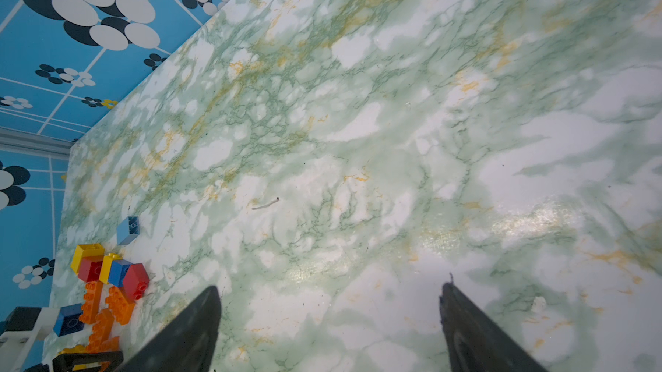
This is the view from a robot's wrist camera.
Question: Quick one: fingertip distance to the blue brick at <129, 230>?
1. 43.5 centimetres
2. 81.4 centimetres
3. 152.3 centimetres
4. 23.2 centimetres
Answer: 1

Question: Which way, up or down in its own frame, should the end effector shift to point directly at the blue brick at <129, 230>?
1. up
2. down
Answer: 2

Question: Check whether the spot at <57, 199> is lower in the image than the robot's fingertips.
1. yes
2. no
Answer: 2

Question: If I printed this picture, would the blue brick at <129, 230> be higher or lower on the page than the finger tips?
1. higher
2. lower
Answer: 1

